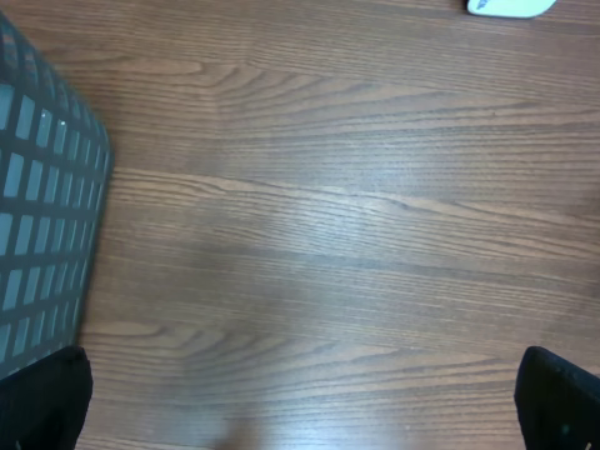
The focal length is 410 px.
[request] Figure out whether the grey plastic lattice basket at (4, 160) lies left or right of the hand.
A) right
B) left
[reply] B
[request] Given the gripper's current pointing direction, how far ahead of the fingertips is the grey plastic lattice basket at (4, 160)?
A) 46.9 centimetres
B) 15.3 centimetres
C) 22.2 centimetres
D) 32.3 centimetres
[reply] B
